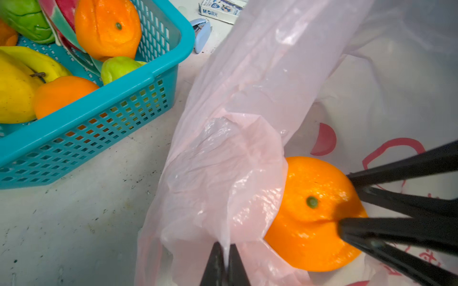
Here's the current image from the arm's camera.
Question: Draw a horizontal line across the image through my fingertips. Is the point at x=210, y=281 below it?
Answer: yes

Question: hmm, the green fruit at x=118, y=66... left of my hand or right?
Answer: left

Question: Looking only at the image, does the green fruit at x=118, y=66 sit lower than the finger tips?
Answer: no

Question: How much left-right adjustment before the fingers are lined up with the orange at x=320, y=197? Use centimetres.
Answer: right 7.2 cm

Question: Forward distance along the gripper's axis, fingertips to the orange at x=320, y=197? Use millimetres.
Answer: about 29 mm

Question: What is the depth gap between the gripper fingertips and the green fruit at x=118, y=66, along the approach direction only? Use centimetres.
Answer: about 14.2 cm

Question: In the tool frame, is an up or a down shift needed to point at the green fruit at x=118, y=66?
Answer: up

